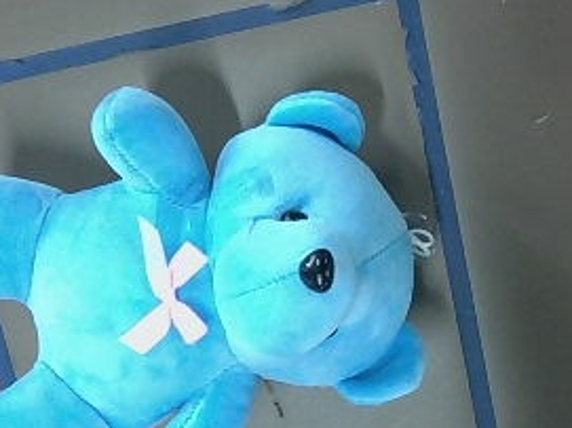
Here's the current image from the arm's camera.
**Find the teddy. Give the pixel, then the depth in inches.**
(193, 289), 16.5 inches

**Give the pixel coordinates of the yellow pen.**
The camera can't see the yellow pen from here.

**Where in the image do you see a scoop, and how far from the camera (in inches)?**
I can't tell, because I don't see any scoop.

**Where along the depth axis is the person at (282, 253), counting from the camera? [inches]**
I can't tell, because I don't see any person.

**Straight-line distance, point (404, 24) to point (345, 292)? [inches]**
approximately 5.3 inches

